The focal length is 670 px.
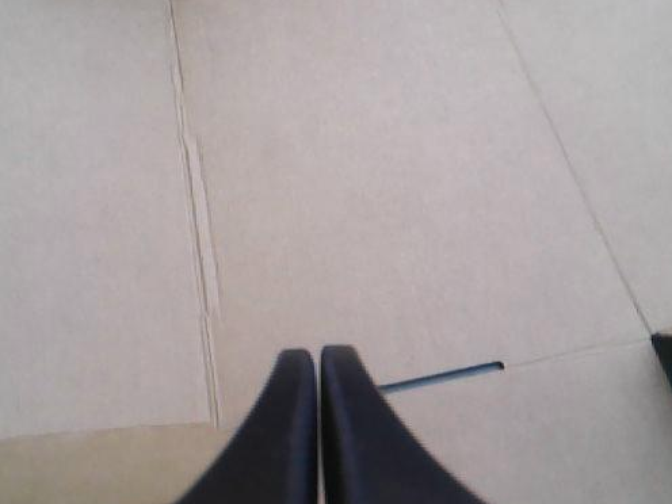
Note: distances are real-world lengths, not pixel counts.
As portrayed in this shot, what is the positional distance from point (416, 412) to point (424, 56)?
0.583 feet

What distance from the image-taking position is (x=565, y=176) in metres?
0.309

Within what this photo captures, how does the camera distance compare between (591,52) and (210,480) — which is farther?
(591,52)

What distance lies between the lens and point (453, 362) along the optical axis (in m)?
0.273

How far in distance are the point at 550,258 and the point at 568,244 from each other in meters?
0.011

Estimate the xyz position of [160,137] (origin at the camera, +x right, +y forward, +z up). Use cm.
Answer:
(-8.4, 31.4, 5.5)

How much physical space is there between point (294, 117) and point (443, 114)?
0.236ft

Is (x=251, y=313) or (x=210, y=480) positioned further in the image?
(x=251, y=313)

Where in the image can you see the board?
(327,160)

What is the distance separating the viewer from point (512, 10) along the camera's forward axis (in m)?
0.351

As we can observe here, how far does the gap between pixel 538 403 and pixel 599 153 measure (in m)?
0.122

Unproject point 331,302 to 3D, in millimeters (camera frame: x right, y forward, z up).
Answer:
(-2, 283, -21)

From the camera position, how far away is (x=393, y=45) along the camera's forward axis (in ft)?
1.119

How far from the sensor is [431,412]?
0.871ft

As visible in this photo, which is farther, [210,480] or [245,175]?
[245,175]

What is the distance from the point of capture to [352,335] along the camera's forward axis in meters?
0.278

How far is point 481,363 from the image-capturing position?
274 mm

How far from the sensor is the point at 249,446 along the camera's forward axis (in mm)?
85
